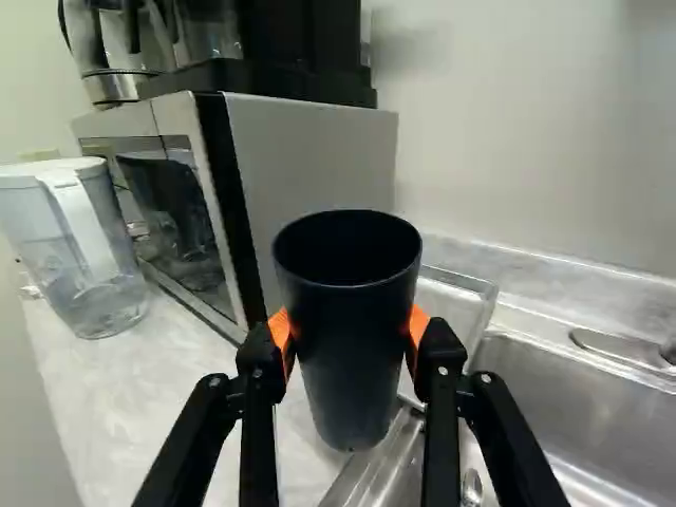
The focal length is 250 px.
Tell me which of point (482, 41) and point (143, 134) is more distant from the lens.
point (482, 41)

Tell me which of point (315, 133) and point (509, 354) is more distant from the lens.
point (509, 354)

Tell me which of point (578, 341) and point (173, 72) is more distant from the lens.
point (578, 341)

